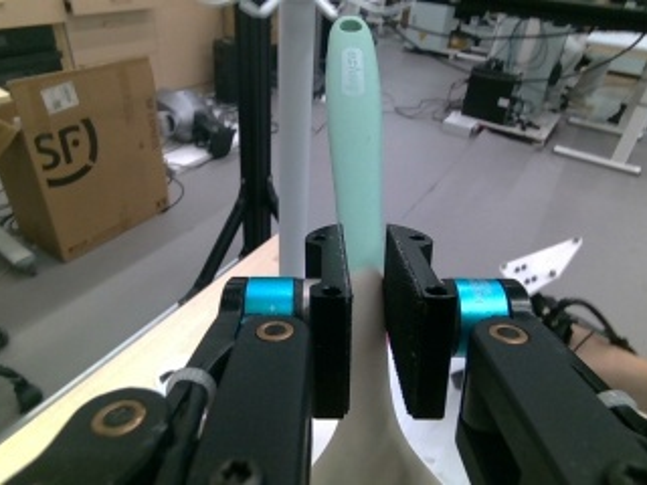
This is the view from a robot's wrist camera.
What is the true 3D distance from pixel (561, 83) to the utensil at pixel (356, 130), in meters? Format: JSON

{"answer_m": 3.916}

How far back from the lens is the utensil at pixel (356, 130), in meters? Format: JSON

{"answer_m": 0.112}

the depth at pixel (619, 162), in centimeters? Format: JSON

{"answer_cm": 287.1}

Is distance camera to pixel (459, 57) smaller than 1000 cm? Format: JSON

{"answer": true}

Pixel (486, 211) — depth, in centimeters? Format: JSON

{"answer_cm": 225.2}

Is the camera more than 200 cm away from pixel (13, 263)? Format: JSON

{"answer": false}

